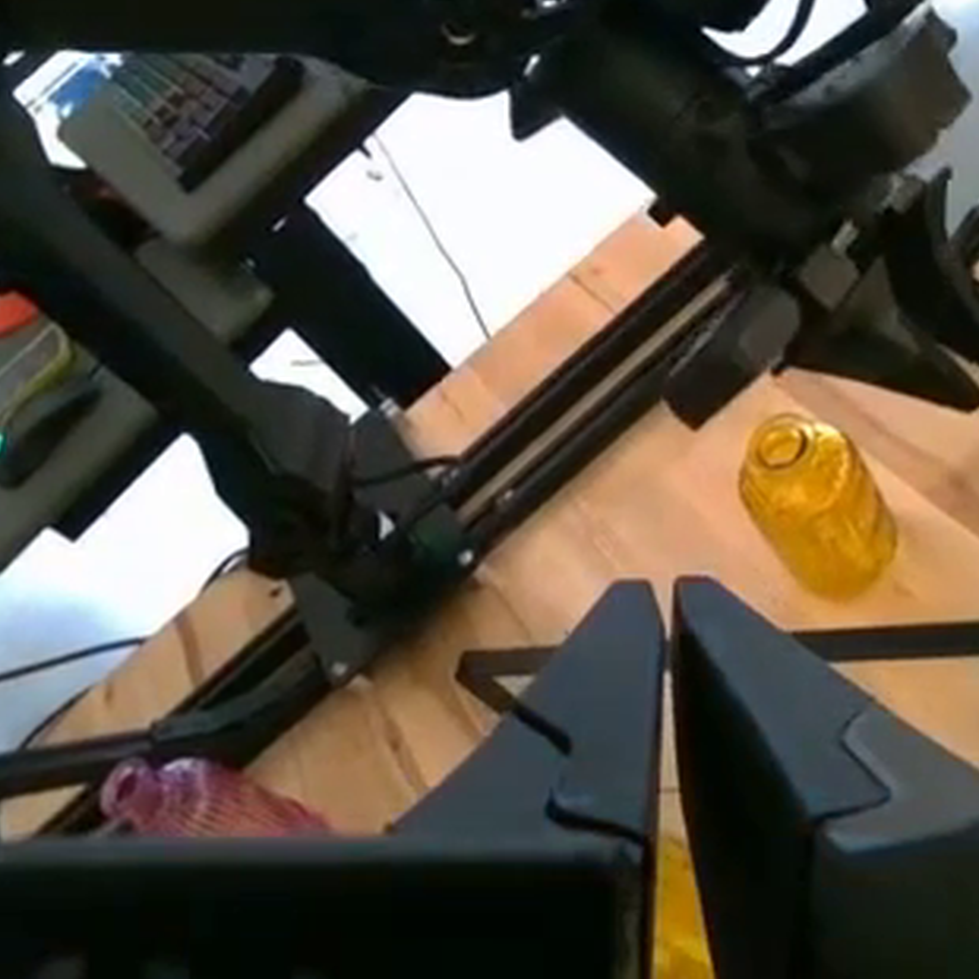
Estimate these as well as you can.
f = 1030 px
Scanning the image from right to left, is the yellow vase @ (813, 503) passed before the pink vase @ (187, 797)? Yes
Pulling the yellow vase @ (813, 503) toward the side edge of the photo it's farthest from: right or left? Left
